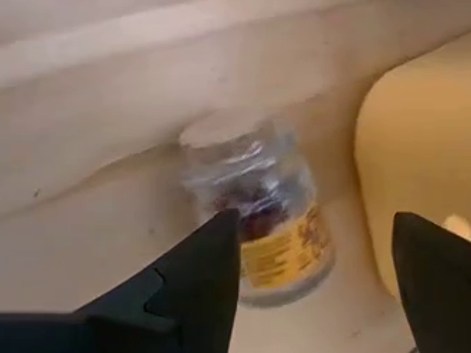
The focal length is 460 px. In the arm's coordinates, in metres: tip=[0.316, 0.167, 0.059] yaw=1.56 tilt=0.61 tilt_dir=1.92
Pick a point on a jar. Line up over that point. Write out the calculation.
Jar: at (248, 176)
Where the gripper would land: (234, 203)
Error right in the image ~ 0.004 m
Error up in the image ~ 0.008 m
Image right, in the arm's axes = (cos(yaw), sin(yaw)) = (cos(1.56), sin(1.56)) = (0.011, 1.000)
Image up, in the arm's axes = (-sin(yaw), cos(yaw)) = (-1.000, 0.011)
Move = error right * image right + error up * image up = 0.004 * (0.011, 1.000) + 0.008 * (-1.000, 0.011) = (-0.008, 0.004) m
New position = tip + move = (0.316, 0.167) + (-0.008, 0.004) = (0.308, 0.171) m
Distance to move = sqrt((-0.008)**2 + 0.004**2) = 0.009 m
Lined up before moving (within 0.02 m)? 0.009 < 0.02, so yes
